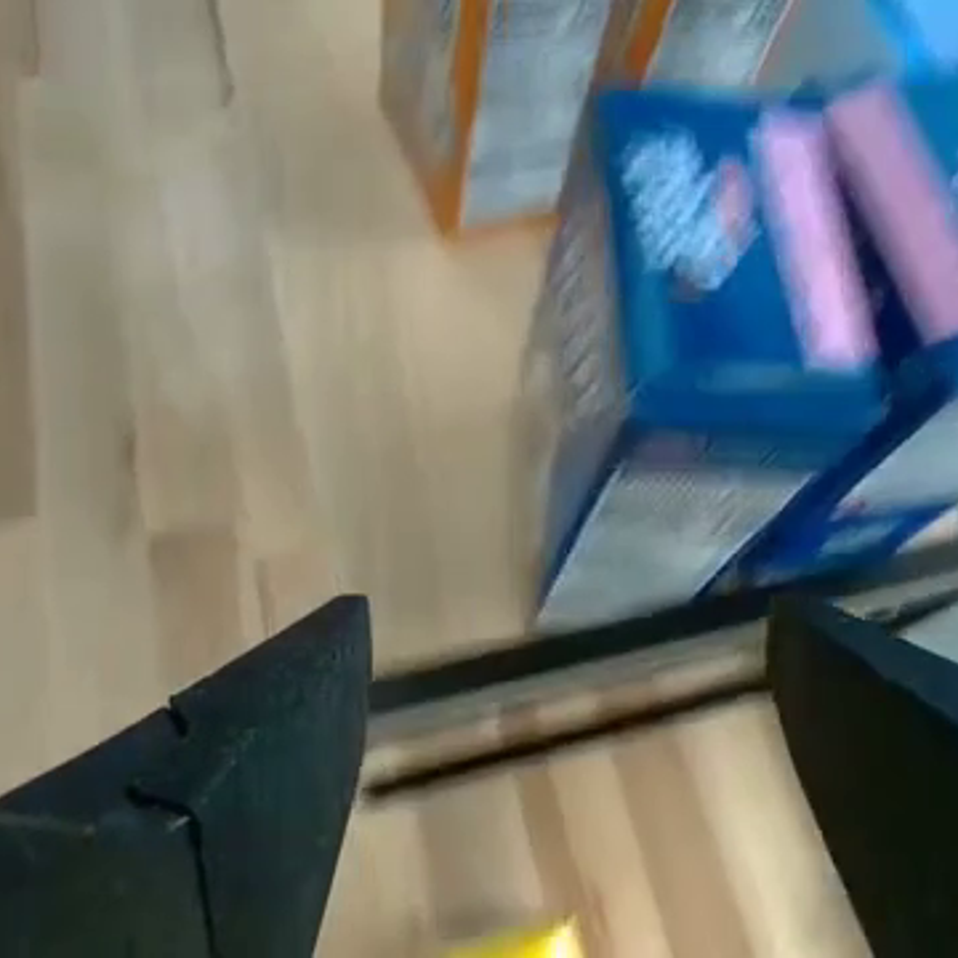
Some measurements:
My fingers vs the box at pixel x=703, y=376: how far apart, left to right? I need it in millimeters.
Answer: 21 right
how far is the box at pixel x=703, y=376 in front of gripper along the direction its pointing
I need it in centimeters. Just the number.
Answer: 3.6
